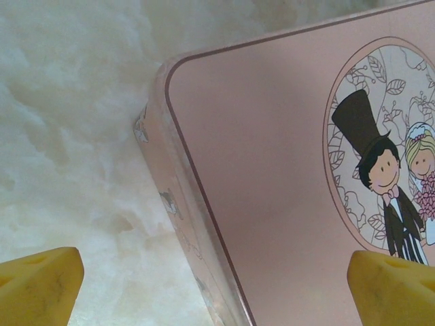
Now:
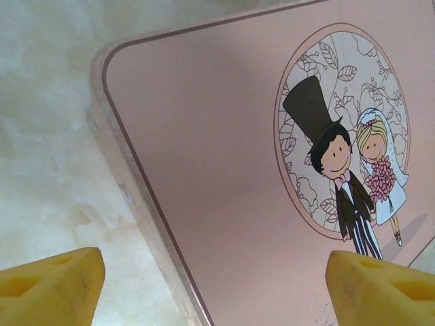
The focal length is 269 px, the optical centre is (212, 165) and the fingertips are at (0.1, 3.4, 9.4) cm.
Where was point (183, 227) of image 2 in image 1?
[235, 236]
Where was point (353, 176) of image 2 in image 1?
[402, 192]
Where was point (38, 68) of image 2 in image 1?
[91, 81]
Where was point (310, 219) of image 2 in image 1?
[358, 235]
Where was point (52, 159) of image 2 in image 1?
[100, 166]
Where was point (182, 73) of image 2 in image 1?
[236, 86]
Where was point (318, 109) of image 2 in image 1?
[366, 123]
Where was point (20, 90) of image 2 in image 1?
[75, 101]
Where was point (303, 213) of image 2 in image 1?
[351, 228]
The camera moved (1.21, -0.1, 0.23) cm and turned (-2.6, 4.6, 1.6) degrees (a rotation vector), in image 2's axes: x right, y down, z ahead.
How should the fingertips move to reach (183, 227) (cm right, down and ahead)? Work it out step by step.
Match in image 1: (235, 236)
Lens distortion: small
Corrected for the turn = (235, 236) rotated by (2.6, -4.6, -1.6) degrees = (215, 222)
Parallax in x = 215 − 183 = 32 px
Pixels from centre = 215 − 212 = 3 px
Depth = (focal length × move right − pixels from centre × move ahead) ÷ parallax = (269 × 1.21 − 3 × 0.23) ÷ 32 = (325.49 − 0.69) ÷ 32 = 324.8 ÷ 32 = 10.2 cm
Right of the camera = (x − centre x) × depth ÷ focal length = (183 − 212) × 10.2 ÷ 269 = -1.1 cm
Down from the camera = (y − centre y) × depth ÷ focal length = (227 − 165) × 10.2 ÷ 269 = 2.4 cm
From the fingertips = (right, down, depth) − fingertips = (-1.1, 2.4, 10.2) − (0.1, 3.4, 9.4) = (-1.2, -1.0, 0.8) cm
Between the fingers? maybe
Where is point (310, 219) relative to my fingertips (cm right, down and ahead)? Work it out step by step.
Match in image 1: (358, 235)
Lens distortion: small
Corrected for the turn = (358, 235) rotated by (2.6, -4.6, -1.6) degrees = (331, 216)
Parallax in x = 331 − 310 = 21 px
Pixels from centre = 331 − 212 = 119 px
Depth = (focal length × move right − pixels from centre × move ahead) ÷ parallax = (269 × 1.21 − 119 × 0.23) ÷ 21 = (325.49 − 27.37) ÷ 21 = 298.12 ÷ 21 = 14.2 cm
Right of the camera = (x − centre x) × depth ÷ focal length = (310 − 212) × 14.2 ÷ 269 = 5.2 cm
Down from the camera = (y − centre y) × depth ÷ focal length = (219 − 165) × 14.2 ÷ 269 = 2.9 cm
From the fingertips = (right, down, depth) − fingertips = (5.2, 2.9, 14.2) − (0.1, 3.4, 9.4) = (5.1, -0.5, 4.8) cm
Between the fingers? no
